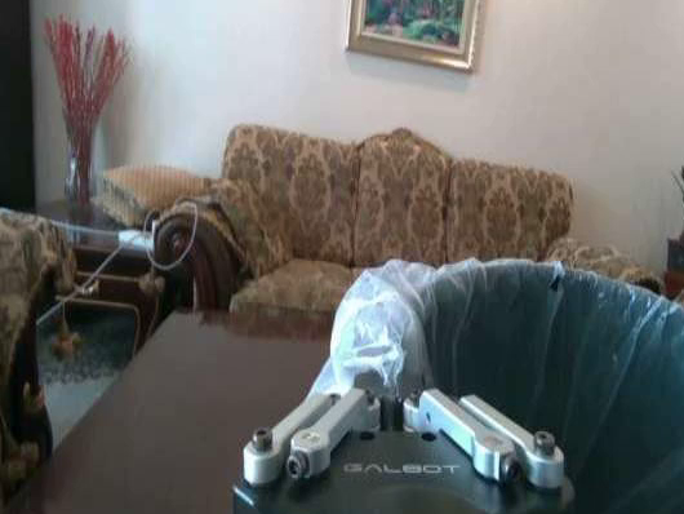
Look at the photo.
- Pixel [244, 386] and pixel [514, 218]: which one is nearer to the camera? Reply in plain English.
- Pixel [244, 386] is closer.
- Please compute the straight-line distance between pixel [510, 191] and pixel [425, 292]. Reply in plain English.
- Roughly 234.1 centimeters.
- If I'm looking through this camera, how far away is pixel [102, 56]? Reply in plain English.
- Its depth is about 240.9 centimeters.
